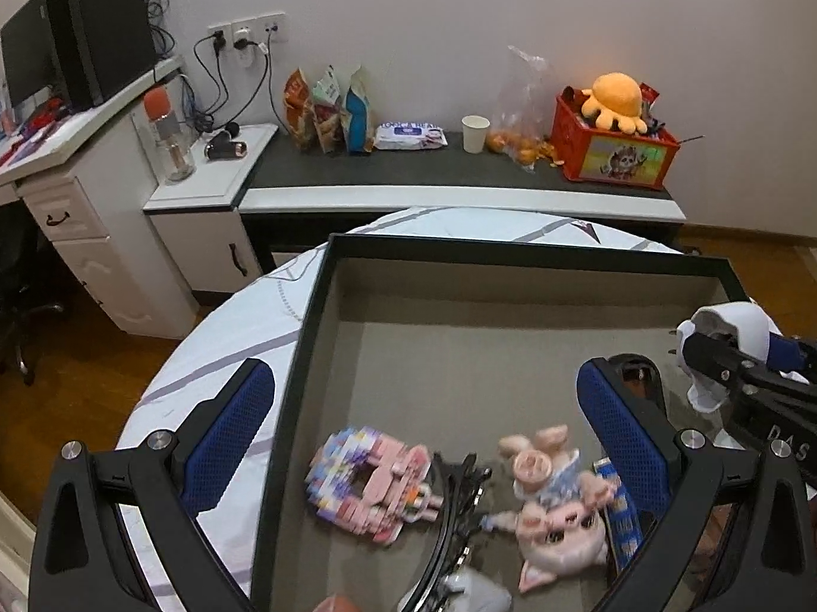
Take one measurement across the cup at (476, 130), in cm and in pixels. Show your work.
Physical size: about 10.4 cm
Edge pixels: (476, 115), (476, 153)
Apparent size = 153 - 115 = 38 px
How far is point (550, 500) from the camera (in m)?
0.12
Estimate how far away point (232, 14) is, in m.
0.76
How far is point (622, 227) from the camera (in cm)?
85.2
